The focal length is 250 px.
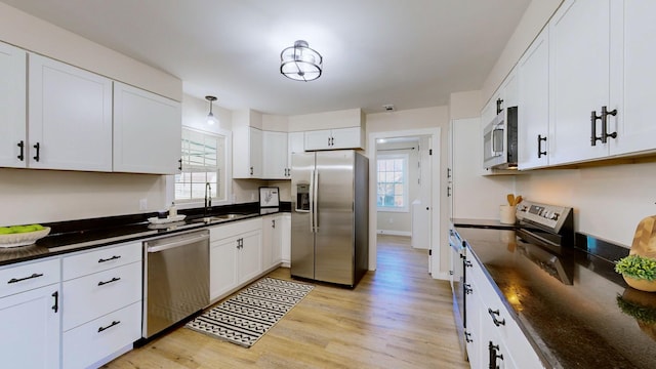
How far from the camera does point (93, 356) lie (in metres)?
1.78

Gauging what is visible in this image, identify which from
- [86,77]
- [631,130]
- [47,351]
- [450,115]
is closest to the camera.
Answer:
[631,130]

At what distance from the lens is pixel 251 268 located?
10.9 feet

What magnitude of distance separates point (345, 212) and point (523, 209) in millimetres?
1845

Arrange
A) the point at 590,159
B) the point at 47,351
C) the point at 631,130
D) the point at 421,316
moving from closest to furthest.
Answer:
1. the point at 631,130
2. the point at 590,159
3. the point at 47,351
4. the point at 421,316

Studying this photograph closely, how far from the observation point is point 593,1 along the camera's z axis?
0.99 meters

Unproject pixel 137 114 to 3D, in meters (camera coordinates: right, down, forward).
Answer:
(-1.76, -0.65, 2.36)

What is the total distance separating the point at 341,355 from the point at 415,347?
62cm

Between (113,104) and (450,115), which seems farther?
(450,115)

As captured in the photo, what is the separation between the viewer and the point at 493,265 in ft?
4.16

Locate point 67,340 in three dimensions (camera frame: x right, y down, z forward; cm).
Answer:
(-169, 101, 165)

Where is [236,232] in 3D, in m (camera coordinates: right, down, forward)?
(-1.11, 0.57, 3.07)

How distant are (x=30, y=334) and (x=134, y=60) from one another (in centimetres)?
218

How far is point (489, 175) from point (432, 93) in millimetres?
1183

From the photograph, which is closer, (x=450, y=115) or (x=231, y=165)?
(x=450, y=115)

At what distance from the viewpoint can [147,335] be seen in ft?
6.87

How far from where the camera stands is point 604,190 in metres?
1.36

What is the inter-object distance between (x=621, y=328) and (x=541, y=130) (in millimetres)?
1059

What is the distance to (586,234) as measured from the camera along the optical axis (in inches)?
58.5

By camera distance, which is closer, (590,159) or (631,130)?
(631,130)

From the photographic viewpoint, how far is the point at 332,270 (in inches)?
132

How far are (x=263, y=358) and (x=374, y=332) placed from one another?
983mm

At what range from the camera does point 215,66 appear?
244 centimetres
